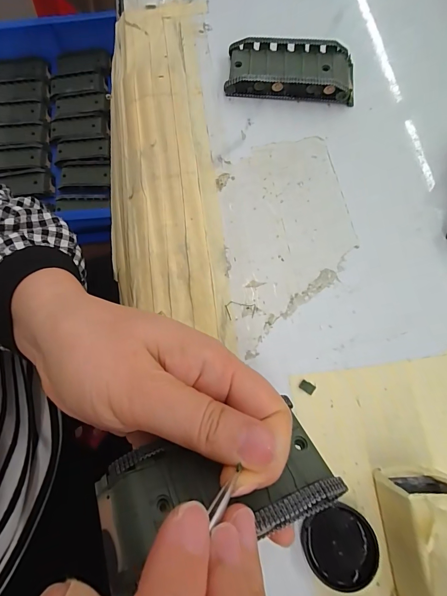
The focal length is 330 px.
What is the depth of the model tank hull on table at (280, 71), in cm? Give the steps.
Endpoints: (229, 67), (353, 78)
Actual size ~ 9.7 cm
Apparent size = sqrt((353 - 229)**2 + (78 - 67)**2) = 124 px
Depth = focal length * actual size / apparent size = 330 * 9.7 / 124 = 25.8 cm
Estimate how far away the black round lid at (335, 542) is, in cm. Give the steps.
Endpoints: (340, 502), (340, 592)
Actual size ~ 4.6 cm
Apparent size = 592 - 502 = 90 px
Depth = focal length * actual size / apparent size = 330 * 4.6 / 90 = 16.9 cm
